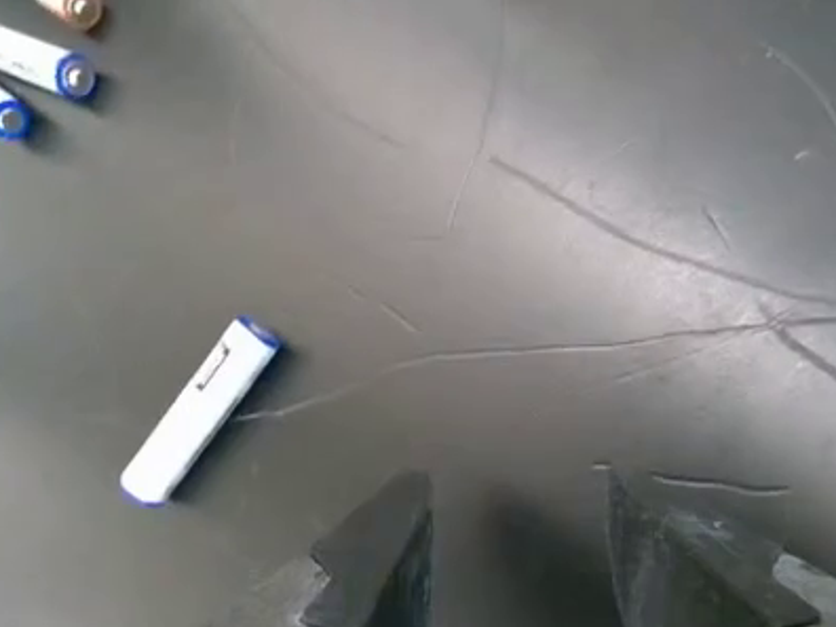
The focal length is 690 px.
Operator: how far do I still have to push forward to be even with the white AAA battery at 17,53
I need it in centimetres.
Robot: Around 8.9cm to go.
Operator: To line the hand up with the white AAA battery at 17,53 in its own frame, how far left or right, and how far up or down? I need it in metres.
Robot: You'd move 0.117m left and 0.073m up.
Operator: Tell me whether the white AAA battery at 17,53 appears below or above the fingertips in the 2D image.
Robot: In the 2D image, the white AAA battery at 17,53 is above the fingertips.
